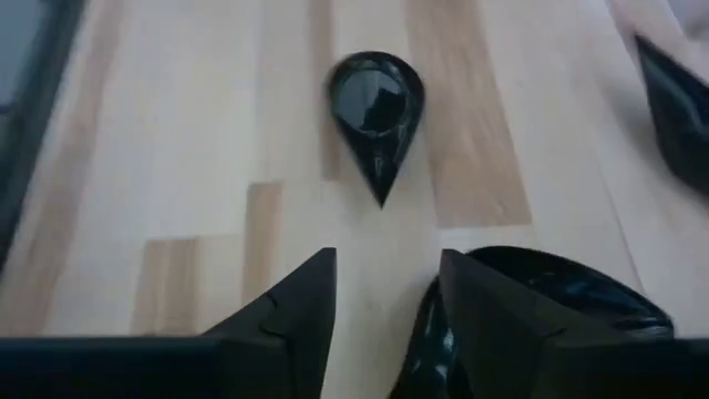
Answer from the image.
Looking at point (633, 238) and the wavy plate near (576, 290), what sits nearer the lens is the wavy plate near (576, 290).
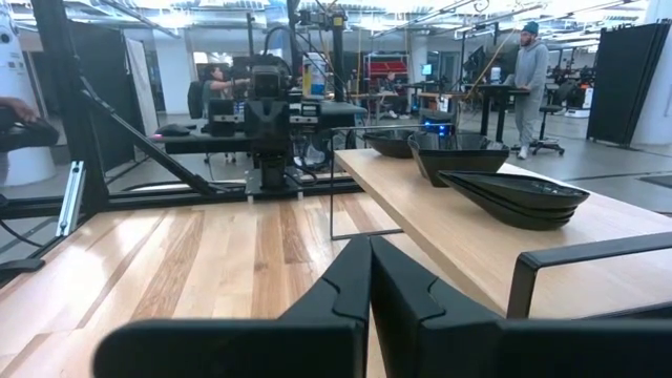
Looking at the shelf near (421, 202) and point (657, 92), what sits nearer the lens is the shelf near (421, 202).
